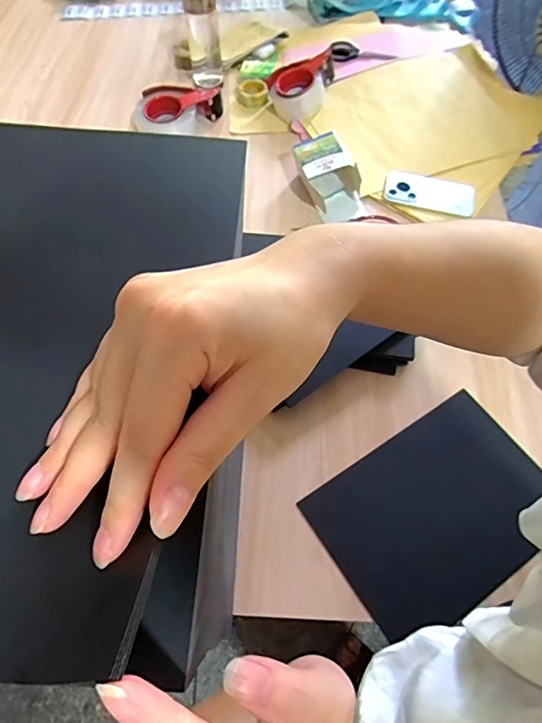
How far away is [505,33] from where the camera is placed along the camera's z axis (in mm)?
1054

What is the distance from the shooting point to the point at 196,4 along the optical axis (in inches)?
37.20

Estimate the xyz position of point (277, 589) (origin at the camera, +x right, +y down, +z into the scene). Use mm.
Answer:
(8, 269, 569)

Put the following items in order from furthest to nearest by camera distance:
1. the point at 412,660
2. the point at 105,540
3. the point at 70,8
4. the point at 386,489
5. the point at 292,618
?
the point at 70,8 → the point at 386,489 → the point at 292,618 → the point at 412,660 → the point at 105,540

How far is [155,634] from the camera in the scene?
173 mm

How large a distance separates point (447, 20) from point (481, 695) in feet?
5.005

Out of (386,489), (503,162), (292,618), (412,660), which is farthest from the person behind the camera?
(503,162)

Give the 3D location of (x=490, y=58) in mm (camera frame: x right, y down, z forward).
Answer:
(512, -707, 1105)

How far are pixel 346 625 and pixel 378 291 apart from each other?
476 millimetres

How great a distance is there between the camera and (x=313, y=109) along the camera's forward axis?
1.017 meters

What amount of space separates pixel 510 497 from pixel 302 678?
537 mm

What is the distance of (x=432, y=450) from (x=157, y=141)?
523 millimetres

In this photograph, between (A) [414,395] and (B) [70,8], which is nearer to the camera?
(A) [414,395]

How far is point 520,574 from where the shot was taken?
57.4 cm

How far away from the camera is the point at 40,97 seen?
3.628 ft

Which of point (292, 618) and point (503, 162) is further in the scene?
point (503, 162)

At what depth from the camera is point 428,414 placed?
26.69 inches

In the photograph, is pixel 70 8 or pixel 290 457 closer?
pixel 290 457

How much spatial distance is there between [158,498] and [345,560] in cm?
49.4

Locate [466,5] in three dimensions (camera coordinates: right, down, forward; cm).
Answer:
(50.8, -92.7, 123.1)

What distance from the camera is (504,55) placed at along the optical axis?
3.511 ft

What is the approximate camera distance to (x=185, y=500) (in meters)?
0.161
